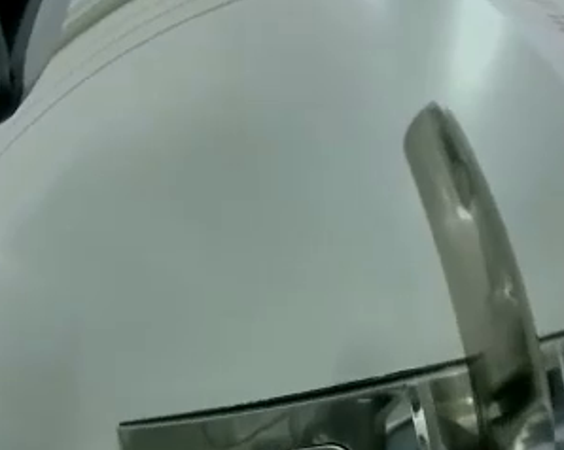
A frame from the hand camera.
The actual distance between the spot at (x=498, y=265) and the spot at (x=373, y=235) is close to 8.8 centimetres.
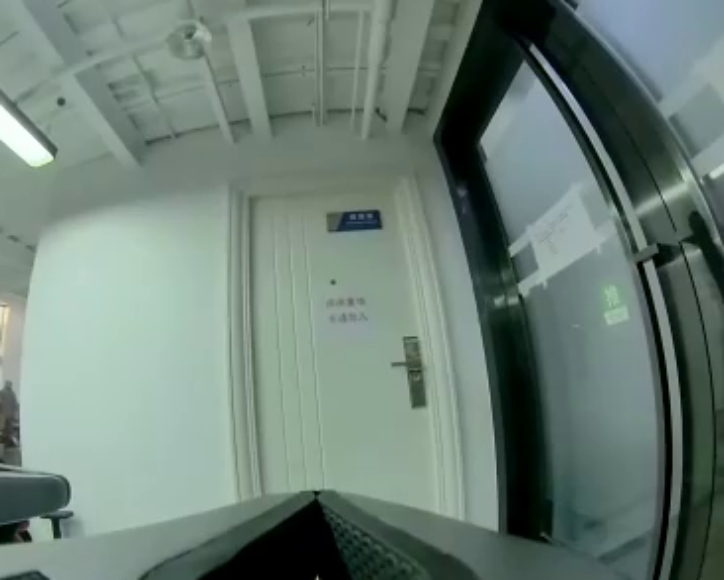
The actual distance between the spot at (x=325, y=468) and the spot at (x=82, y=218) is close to 204.3 centimetres.
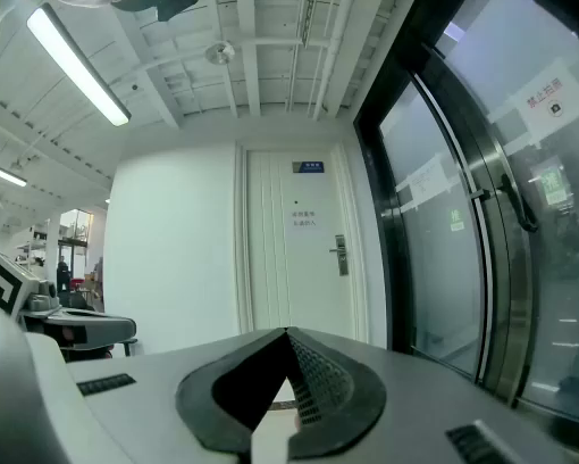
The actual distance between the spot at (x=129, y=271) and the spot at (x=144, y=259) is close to 20.0 centimetres.
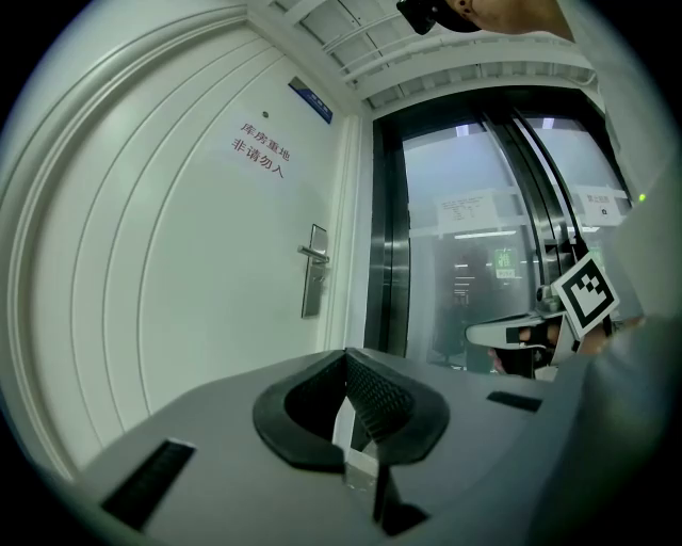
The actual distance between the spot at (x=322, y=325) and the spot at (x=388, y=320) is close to 42.1 centimetres.
